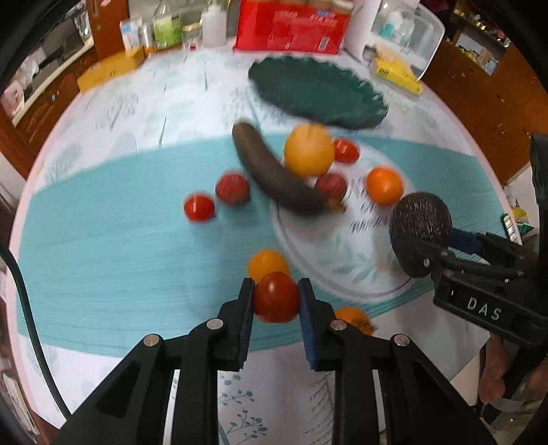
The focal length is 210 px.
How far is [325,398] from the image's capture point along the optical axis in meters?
0.14

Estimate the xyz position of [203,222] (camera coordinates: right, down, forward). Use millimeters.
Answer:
(-64, -9, 187)

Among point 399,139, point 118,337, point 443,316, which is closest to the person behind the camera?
point 118,337

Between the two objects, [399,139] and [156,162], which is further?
[399,139]

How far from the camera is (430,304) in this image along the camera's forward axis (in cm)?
17.9

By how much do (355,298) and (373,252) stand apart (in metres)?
0.05

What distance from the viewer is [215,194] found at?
0.20 meters

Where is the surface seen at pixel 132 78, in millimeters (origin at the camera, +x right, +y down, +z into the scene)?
(-312, -342, 294)

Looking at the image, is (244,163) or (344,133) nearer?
(244,163)

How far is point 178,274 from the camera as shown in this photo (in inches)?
6.54

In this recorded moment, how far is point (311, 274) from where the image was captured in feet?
0.59

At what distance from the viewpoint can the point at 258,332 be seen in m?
0.16

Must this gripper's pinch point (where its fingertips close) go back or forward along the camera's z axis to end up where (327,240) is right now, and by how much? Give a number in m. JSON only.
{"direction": "forward", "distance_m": 0.064}

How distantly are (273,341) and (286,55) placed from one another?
1.542 feet

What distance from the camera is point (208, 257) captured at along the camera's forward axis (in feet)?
0.57

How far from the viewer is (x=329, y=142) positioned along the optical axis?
0.601ft

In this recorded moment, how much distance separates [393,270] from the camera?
19.0 centimetres

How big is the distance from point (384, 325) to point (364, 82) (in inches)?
16.35

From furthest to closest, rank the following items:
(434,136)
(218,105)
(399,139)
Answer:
(434,136) → (399,139) → (218,105)

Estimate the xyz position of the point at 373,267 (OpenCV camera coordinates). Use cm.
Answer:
(9.9, 3.5, 18.9)

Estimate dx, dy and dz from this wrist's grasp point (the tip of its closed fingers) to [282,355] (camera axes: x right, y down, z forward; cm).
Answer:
(0.8, 6.6, 2.0)

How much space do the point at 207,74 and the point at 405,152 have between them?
14.64 inches

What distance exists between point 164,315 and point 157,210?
10.0cm

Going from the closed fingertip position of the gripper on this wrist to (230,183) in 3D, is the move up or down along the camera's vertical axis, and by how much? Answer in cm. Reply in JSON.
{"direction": "up", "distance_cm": 7.6}

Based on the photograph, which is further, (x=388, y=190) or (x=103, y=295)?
(x=388, y=190)

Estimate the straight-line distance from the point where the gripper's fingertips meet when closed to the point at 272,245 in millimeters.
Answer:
61

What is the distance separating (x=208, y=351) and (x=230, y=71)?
16.88 inches
